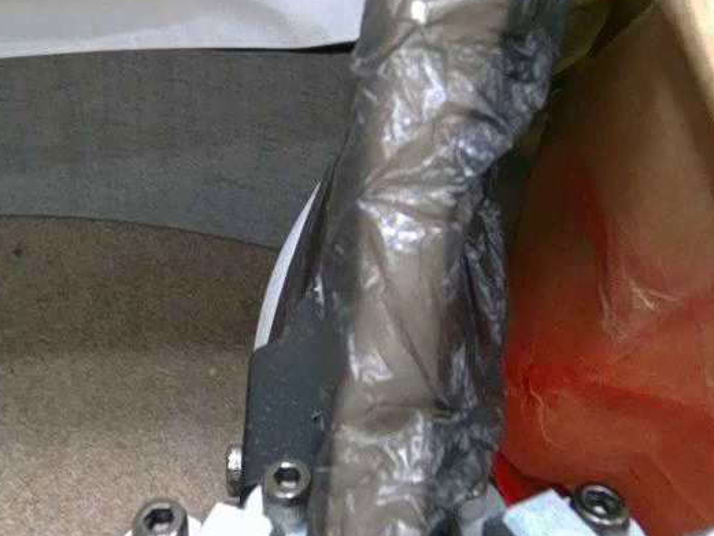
**Find the real distance, not the image one, between the spot at pixel (66, 95) and the spot at pixel (104, 189).
(a) 0.158 metres
(b) 0.081 metres**
(b)

**Estimate how far from the lens the spot at pixel (66, 95) is.
(a) 0.513 metres
(b) 0.237 metres**
(a)

**Check the photo: how much farther is the spot at pixel (91, 339) than the spot at pixel (341, 506)?
(a) 0.444 metres
(b) 0.217 metres**
(a)

**What is the Euclidean distance between the spot at pixel (161, 102) and the spot at pixel (341, 506)?
(a) 0.234 metres
(b) 0.480 metres**
(b)

